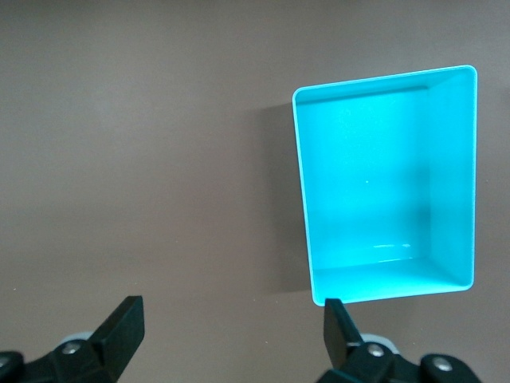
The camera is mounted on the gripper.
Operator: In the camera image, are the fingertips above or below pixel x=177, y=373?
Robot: above
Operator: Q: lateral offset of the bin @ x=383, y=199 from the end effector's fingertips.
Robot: right: 23.4 cm
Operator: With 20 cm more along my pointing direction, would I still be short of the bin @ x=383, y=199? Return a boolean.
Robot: true
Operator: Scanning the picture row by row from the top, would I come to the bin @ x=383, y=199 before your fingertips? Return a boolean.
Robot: true
